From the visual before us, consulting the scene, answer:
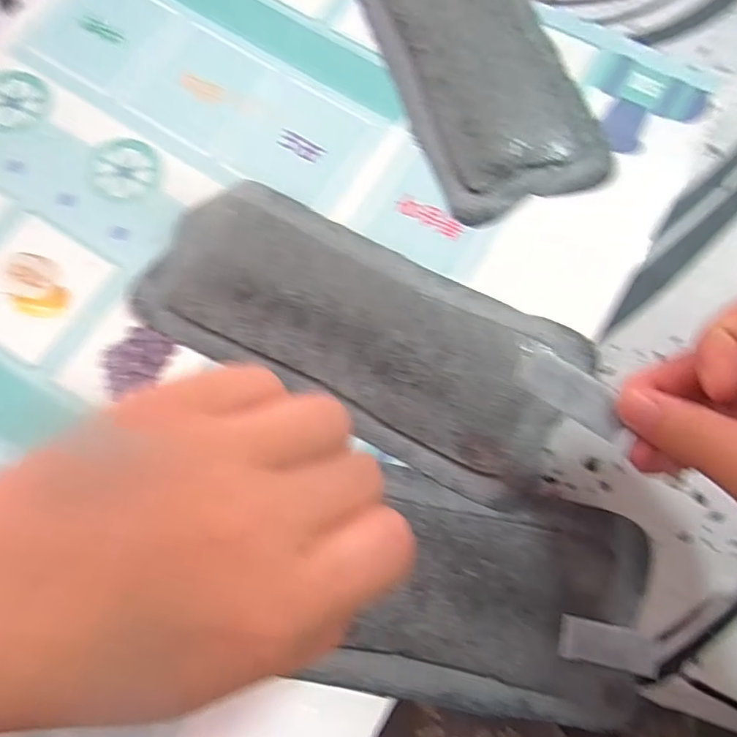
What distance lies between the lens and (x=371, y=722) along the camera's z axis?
0.22 metres

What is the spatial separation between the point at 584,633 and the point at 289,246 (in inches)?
9.26

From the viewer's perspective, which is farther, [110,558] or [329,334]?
[329,334]

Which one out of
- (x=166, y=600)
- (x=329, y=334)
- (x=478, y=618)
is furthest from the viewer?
(x=329, y=334)

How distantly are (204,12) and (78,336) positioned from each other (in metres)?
0.21

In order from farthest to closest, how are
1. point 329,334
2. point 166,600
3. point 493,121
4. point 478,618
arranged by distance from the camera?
point 493,121
point 329,334
point 478,618
point 166,600

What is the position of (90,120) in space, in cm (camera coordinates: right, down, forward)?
(-16.0, -14.3, 30.3)

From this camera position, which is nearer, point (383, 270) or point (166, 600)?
point (166, 600)

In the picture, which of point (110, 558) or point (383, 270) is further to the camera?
point (383, 270)

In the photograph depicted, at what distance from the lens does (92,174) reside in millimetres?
295

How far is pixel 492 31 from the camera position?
31.1 centimetres

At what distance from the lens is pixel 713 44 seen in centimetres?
33.2

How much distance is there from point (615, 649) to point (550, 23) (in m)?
0.35

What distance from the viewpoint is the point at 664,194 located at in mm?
287

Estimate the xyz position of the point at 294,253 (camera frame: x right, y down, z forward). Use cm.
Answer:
(-3.9, -6.0, 27.7)

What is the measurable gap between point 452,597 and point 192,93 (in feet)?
1.01

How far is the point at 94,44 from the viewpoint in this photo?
315mm

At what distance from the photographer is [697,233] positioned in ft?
0.99

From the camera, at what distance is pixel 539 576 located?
0.24 metres

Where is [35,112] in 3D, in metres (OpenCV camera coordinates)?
(-0.192, -0.147, 0.303)

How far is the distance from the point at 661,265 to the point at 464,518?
7.24 inches

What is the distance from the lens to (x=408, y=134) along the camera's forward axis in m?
0.31

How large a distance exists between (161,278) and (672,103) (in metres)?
0.30
